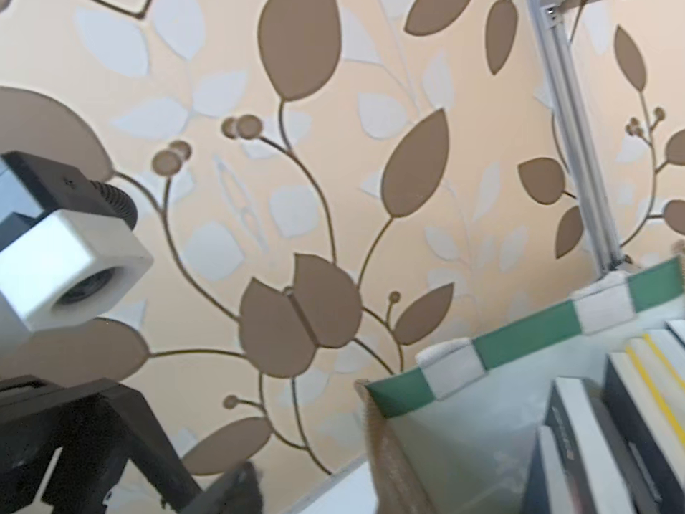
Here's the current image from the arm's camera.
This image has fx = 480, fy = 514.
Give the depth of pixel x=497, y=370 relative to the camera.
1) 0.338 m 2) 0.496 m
1
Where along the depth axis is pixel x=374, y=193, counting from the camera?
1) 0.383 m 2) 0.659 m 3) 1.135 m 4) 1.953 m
2
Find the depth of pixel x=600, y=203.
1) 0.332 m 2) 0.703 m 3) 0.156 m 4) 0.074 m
2
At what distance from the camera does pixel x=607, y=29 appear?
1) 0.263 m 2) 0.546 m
2
